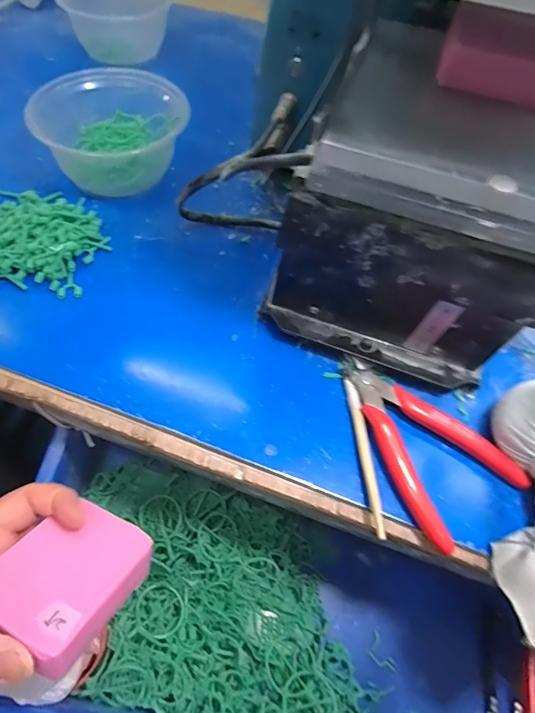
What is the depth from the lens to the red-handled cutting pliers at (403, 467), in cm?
27.3
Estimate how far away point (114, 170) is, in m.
0.364
